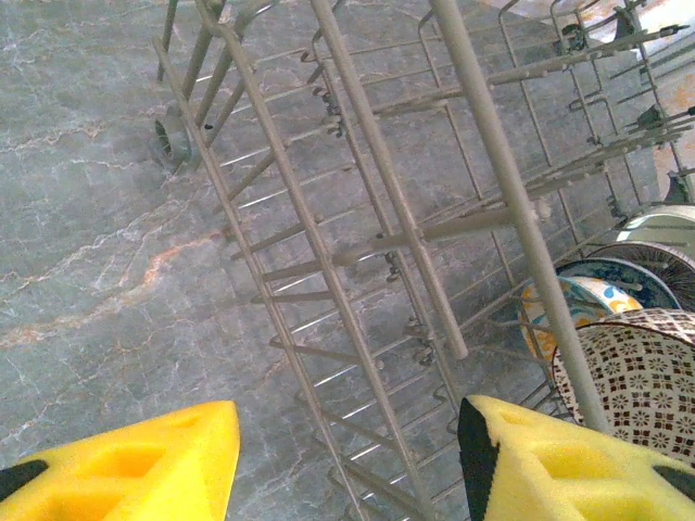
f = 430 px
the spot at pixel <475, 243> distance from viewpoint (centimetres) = 41
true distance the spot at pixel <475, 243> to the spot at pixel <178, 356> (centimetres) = 28
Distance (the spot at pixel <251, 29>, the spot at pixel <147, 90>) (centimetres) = 10
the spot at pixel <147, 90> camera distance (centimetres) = 29
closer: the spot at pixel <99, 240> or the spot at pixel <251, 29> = spot at pixel <99, 240>
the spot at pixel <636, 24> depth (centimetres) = 45
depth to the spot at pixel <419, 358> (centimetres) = 36
